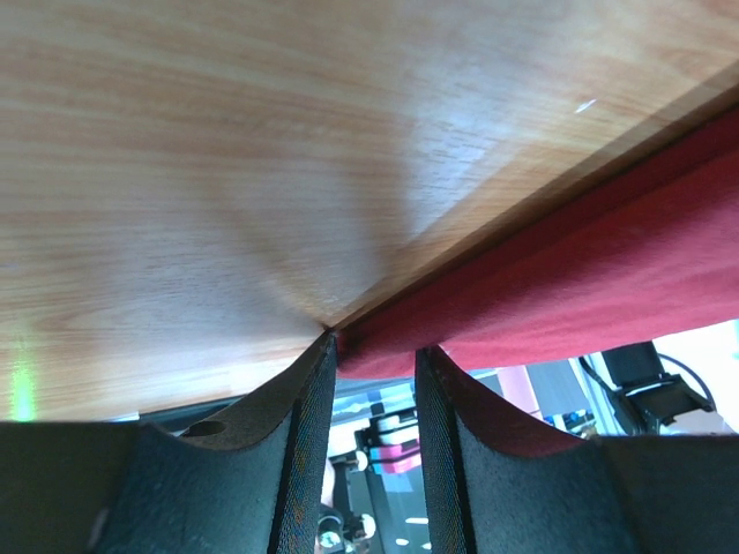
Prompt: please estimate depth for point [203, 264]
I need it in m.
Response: 0.071 m

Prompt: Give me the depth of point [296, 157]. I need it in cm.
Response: 5.0 cm

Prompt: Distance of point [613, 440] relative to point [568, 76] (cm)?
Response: 3.7 cm

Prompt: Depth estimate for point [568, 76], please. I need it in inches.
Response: 1.9 in

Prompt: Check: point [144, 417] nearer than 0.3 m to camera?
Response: Yes

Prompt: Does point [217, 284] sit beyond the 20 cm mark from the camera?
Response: No

